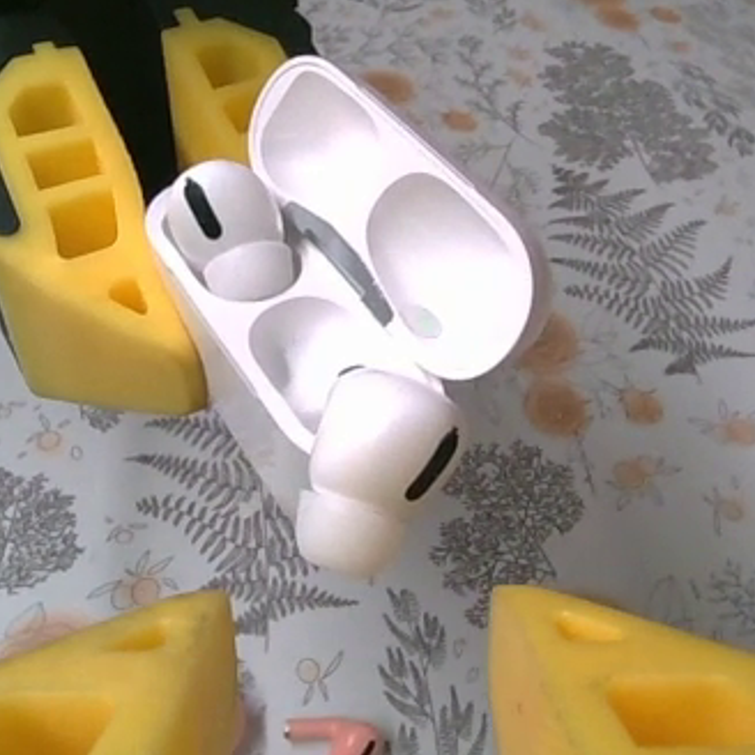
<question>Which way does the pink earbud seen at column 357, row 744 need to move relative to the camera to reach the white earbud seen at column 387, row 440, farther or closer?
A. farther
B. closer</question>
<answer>B.</answer>
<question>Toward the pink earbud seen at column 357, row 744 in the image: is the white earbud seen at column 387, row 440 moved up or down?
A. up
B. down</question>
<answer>B.</answer>
